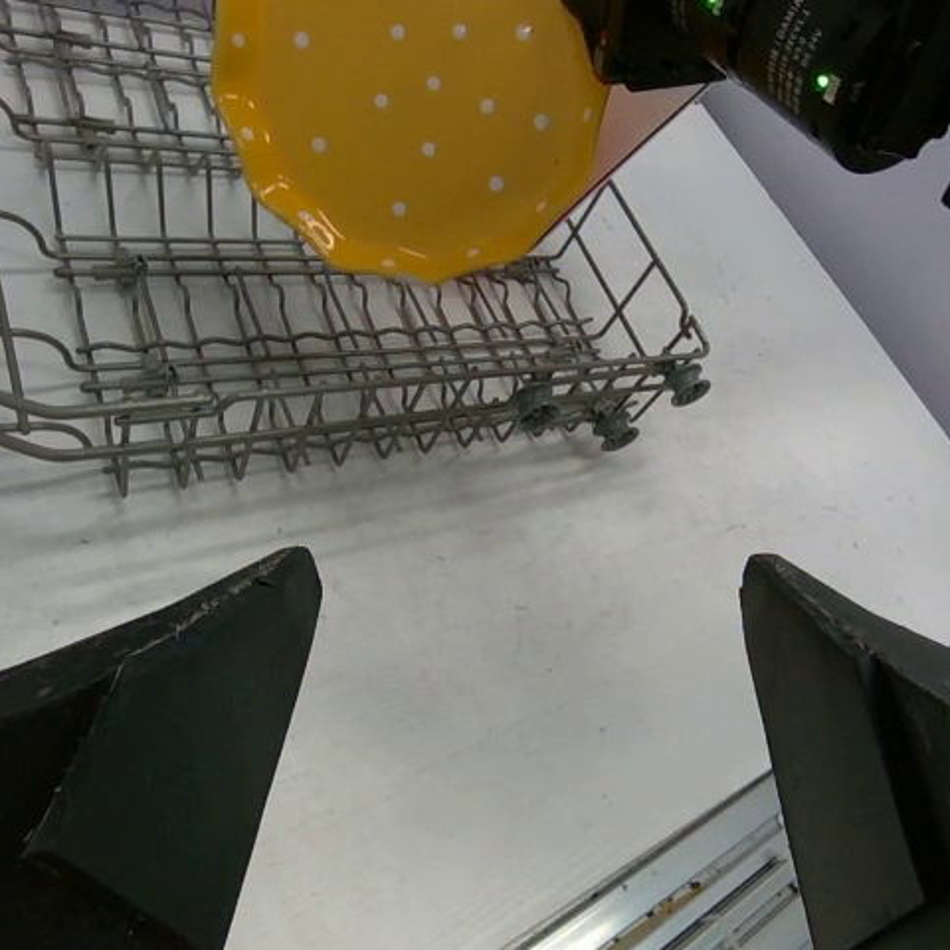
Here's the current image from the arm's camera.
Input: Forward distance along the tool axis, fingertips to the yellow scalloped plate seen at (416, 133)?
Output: 304 millimetres
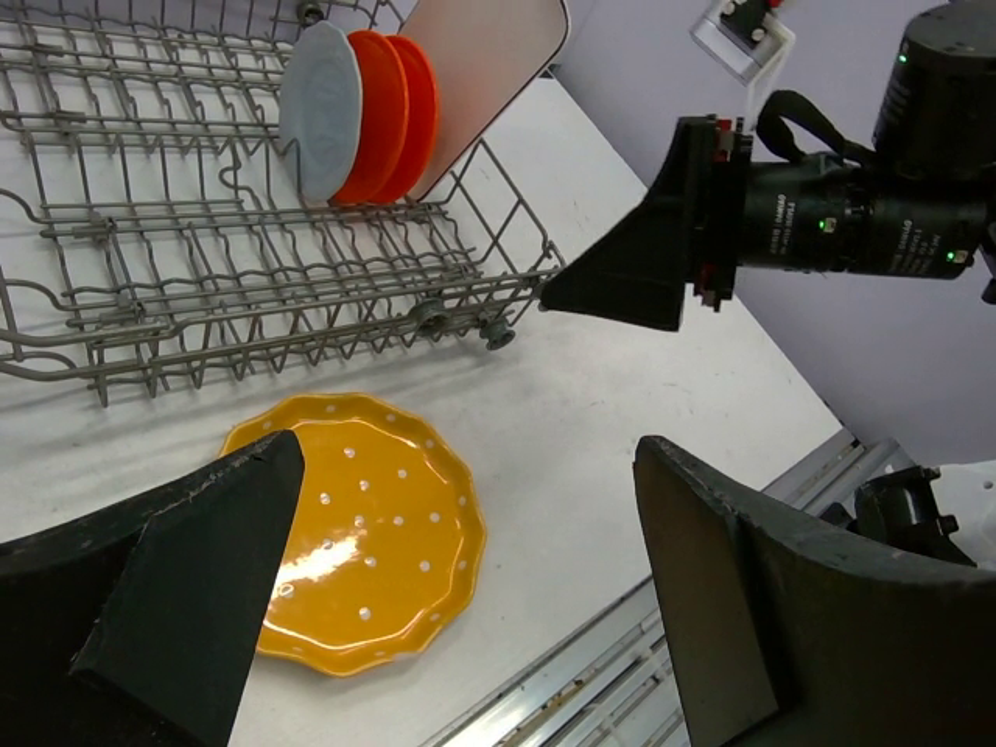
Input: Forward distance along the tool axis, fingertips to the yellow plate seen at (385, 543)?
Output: 98 millimetres
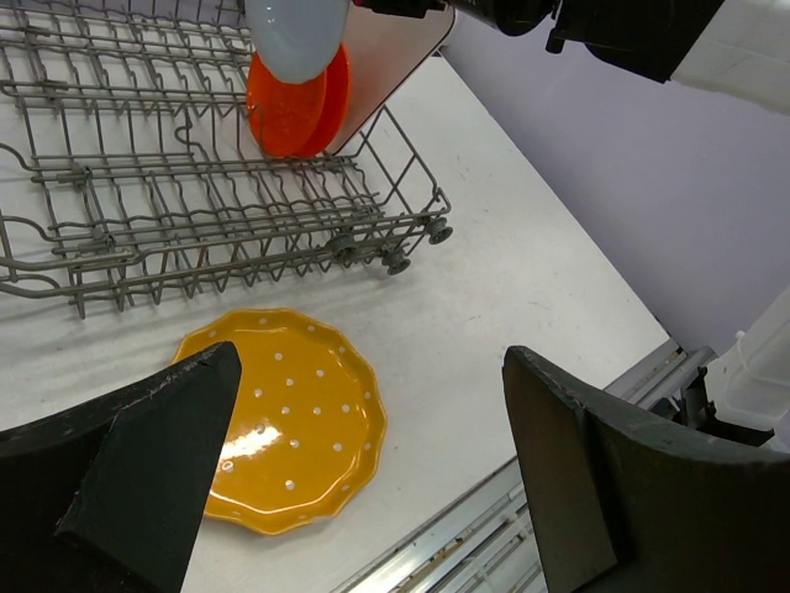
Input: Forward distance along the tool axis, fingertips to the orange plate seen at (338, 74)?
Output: 431 millimetres
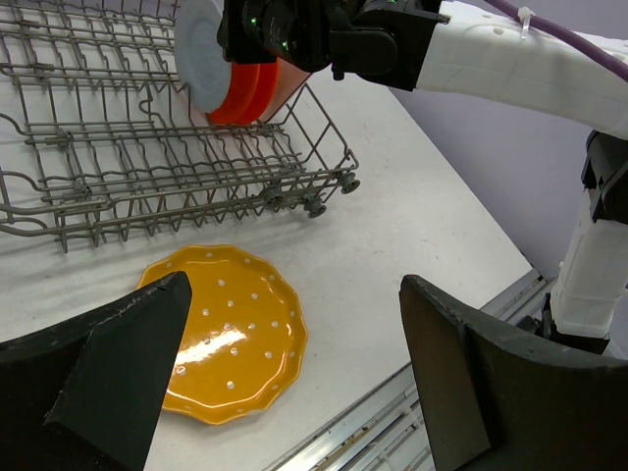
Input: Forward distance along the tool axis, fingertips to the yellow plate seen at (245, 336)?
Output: 105 millimetres
